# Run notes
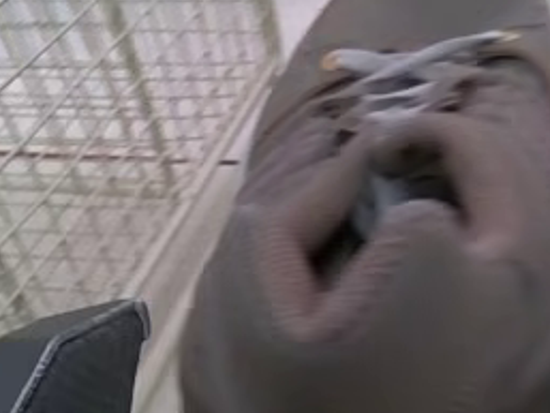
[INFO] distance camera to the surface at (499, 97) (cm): 17.7
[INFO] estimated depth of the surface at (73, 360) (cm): 8.1
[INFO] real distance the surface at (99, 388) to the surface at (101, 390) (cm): 0.1
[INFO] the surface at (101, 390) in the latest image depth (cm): 8.9
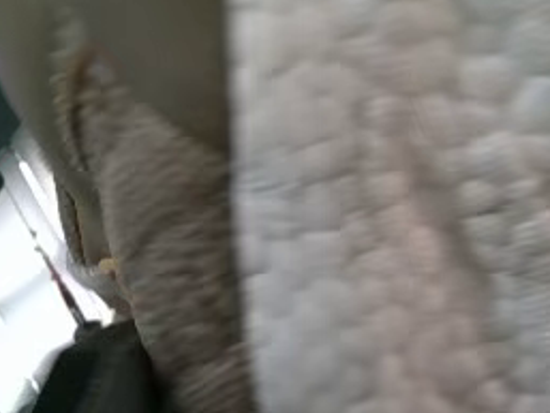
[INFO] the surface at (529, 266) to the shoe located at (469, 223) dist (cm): 0.6
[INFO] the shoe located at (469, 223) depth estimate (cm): 7.1
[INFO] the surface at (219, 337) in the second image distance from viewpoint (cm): 8.0
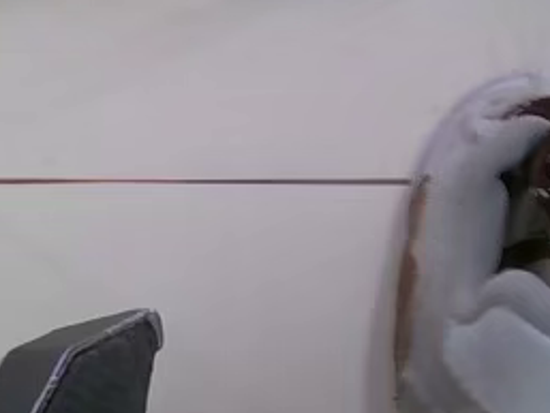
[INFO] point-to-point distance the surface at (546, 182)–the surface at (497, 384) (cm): 4.5
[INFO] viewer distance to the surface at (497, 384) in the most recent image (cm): 12.0
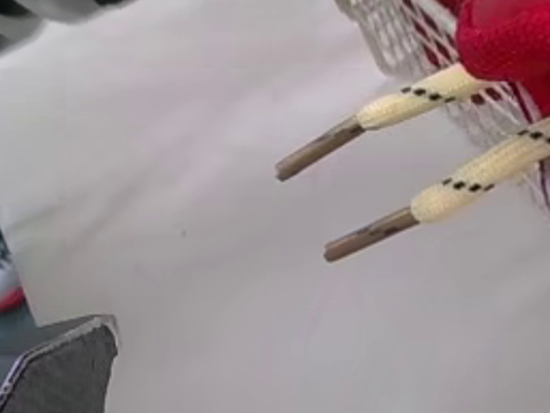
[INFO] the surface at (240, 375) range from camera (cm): 31.6
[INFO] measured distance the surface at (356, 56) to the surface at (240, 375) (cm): 16.1
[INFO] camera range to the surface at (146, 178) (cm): 40.9
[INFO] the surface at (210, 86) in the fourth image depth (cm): 42.8
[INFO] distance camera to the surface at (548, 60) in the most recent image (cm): 10.2
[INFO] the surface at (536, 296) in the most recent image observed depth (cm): 27.9
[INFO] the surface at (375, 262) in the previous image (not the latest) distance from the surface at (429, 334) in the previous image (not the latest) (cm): 9.1
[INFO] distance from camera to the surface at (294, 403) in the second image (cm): 7.7
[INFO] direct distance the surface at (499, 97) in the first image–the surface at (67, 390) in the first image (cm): 12.6
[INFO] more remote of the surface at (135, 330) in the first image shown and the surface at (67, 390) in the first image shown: surface at (135, 330) in the first image shown
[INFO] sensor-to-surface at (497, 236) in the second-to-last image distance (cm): 14.1
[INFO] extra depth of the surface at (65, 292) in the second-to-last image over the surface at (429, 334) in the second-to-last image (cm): 9.6
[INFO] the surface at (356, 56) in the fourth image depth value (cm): 39.1
